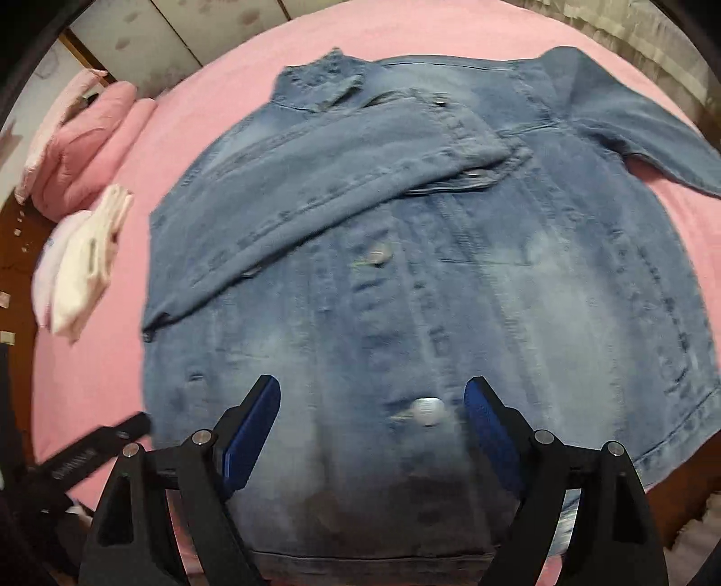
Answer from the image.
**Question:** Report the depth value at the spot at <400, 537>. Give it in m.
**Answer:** around 0.11 m

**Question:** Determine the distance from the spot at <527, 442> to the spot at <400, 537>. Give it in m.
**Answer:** around 0.11 m

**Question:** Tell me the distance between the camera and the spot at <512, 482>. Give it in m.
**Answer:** around 0.06 m

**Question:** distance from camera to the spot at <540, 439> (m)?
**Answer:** around 0.06 m

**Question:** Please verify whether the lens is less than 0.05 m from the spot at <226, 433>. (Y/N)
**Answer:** N

